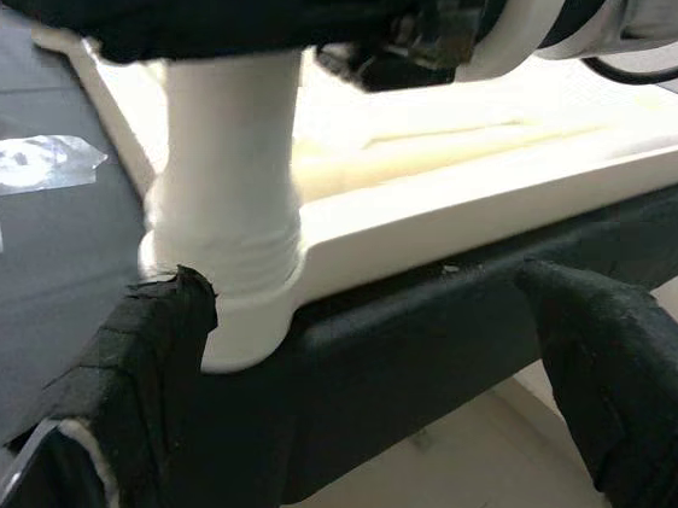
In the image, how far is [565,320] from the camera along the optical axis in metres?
0.09

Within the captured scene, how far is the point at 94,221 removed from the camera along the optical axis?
237 millimetres

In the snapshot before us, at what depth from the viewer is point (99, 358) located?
67mm

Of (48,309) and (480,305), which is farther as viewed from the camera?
(480,305)

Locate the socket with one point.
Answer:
(233, 302)

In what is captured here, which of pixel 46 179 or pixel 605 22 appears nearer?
pixel 605 22

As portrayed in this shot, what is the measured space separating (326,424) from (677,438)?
0.606 feet

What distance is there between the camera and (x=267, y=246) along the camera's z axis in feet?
0.51

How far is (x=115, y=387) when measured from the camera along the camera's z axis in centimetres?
6.4

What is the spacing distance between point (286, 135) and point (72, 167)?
19.1 centimetres

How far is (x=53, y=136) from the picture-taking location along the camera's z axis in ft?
0.95

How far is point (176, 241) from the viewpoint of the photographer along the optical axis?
0.15m

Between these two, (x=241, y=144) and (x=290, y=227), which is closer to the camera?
(x=241, y=144)

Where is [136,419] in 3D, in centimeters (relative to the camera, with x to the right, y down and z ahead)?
(-2.8, 2.3, 6.8)

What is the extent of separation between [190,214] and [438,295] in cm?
13.2

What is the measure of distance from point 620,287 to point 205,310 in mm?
76

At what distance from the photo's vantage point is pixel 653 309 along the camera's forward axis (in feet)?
0.25

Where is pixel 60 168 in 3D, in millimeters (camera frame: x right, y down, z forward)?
(-154, -48, 267)
